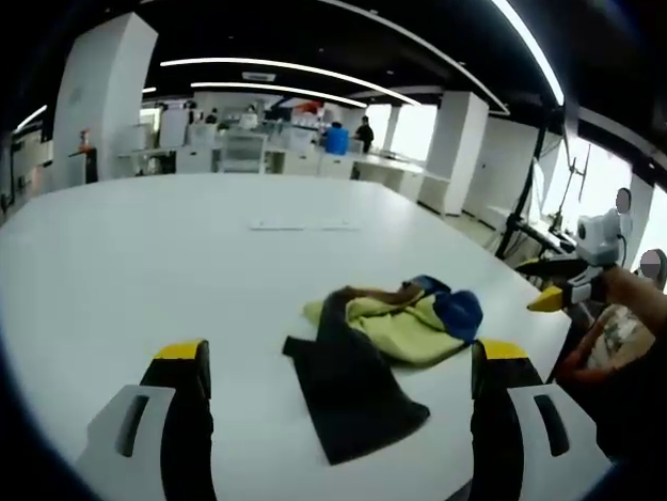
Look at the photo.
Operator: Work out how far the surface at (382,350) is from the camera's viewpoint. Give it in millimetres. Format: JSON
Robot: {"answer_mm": 246}
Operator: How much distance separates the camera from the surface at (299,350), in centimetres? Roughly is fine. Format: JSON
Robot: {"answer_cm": 24}
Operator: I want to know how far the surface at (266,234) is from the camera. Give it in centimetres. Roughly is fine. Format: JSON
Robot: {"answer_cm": 49}
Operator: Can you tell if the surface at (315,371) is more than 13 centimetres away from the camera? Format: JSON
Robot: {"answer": true}
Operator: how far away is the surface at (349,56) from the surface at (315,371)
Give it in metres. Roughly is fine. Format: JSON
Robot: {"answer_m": 4.57}
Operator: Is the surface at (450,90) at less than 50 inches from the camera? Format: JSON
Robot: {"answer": false}
